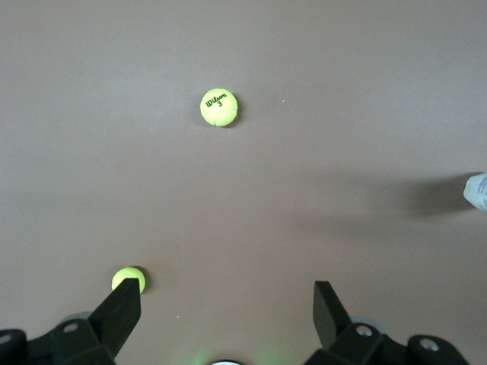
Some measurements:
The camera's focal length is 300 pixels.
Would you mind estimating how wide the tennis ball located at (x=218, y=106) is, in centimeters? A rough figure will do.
Maybe 7 centimeters.
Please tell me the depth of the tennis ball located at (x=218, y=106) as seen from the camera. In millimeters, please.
I'd estimate 526 millimeters.
